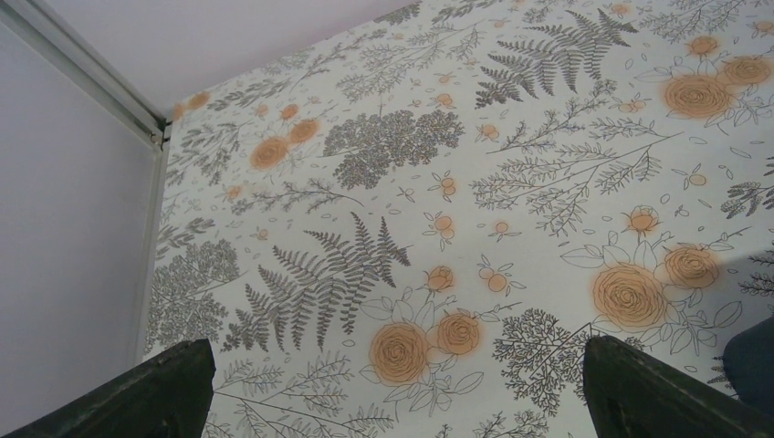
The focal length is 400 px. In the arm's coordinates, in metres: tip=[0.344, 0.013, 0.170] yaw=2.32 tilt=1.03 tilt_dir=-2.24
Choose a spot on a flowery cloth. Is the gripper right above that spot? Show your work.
Flowery cloth: at (468, 192)
Where the gripper would land: (469, 425)
Error right in the image ≈ 0.018 m
Error up in the image ≈ 0.160 m
Image right, in the arm's axes = (cos(yaw), sin(yaw)) = (cos(2.32), sin(2.32)) = (-0.681, 0.732)
Image up, in the arm's axes = (-sin(yaw), cos(yaw)) = (-0.732, -0.681)
Move = error right × image right + error up × image up = 0.018 × (-0.681, 0.732) + 0.160 × (-0.732, -0.681) = (-0.129, -0.096) m
Goal = tip + move = (0.344, 0.013) + (-0.129, -0.096) = (0.215, -0.083) m
Distance to move = √((-0.129)² + (-0.096)²) = 0.161 m
Lined up (within 0.02 m)? 0.161 ≥ 0.02, so no
